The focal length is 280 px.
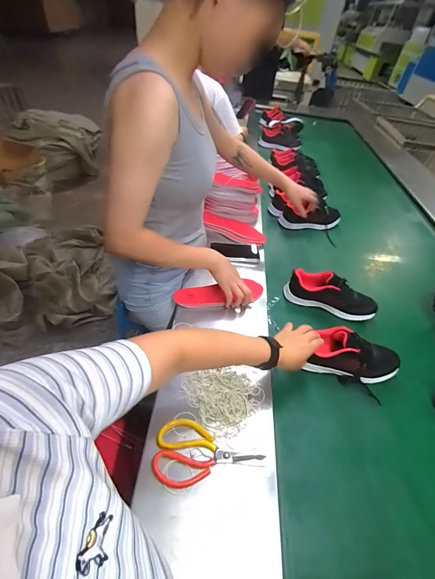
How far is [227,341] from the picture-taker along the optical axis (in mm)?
451

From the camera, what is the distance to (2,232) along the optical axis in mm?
1613

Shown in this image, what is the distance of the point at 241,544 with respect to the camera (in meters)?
0.555

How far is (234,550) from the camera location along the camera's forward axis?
550 mm

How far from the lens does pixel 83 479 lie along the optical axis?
0.691ft

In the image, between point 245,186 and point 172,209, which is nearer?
point 172,209

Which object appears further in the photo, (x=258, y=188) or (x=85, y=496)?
(x=258, y=188)

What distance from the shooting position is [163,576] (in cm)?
23.7

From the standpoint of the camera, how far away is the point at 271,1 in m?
0.467

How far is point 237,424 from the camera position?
0.538 meters

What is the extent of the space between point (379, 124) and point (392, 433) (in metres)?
2.532

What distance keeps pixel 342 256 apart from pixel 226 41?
2.383ft

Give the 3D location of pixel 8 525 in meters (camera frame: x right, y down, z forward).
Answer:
(-0.124, 0.140, 0.163)

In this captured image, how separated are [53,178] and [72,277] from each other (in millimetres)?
1439

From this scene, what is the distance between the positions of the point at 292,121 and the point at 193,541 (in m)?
2.160

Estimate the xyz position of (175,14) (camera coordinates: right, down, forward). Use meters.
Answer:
(-0.069, -0.453, 0.470)

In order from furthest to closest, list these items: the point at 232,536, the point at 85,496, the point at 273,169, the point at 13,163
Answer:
the point at 13,163 → the point at 273,169 → the point at 232,536 → the point at 85,496

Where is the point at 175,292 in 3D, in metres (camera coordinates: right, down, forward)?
(-0.116, 0.009, 0.772)

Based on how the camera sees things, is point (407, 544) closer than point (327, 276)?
Yes

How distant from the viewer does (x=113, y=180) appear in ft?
1.663

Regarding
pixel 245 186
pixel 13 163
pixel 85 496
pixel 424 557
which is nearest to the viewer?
pixel 85 496

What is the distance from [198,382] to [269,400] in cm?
15.6

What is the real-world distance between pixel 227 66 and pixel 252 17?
0.304 ft
